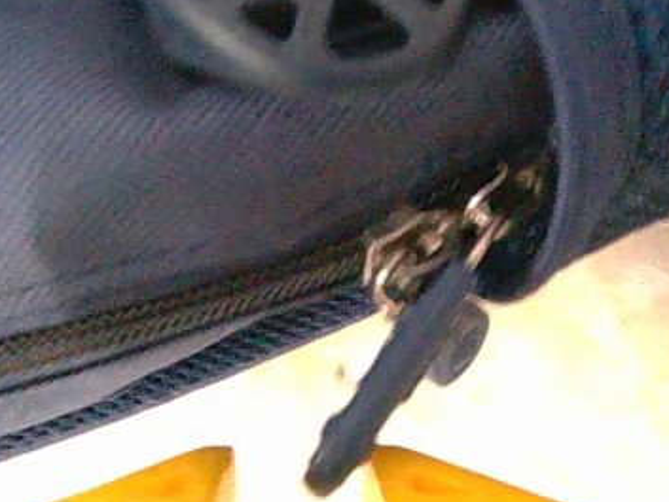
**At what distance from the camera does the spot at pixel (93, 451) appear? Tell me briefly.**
It's 0.326 m away.

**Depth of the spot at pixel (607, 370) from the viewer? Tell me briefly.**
Its depth is about 0.225 m.

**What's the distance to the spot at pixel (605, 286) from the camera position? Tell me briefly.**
Roughly 0.233 m from the viewpoint.

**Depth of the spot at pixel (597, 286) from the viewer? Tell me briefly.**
That's 0.234 m.

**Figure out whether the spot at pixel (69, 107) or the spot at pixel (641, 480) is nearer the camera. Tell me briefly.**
The spot at pixel (69, 107) is closer.

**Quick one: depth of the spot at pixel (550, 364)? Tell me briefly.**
Somewhere near 0.234 m.

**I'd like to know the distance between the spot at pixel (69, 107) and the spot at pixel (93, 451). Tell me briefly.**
It's about 0.283 m.

